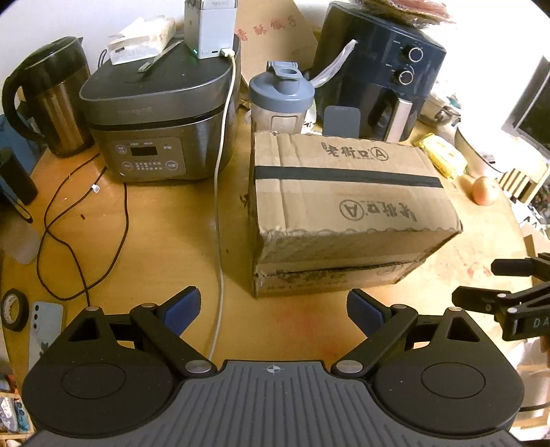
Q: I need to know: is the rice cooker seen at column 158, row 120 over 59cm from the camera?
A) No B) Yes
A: A
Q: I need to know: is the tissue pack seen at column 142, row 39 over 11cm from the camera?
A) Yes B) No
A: A
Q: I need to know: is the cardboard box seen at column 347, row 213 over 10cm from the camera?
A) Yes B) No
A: A
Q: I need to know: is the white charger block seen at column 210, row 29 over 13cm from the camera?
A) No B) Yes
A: B
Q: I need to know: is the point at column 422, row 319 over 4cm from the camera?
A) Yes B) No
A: A
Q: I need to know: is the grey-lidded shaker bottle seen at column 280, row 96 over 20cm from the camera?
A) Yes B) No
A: A
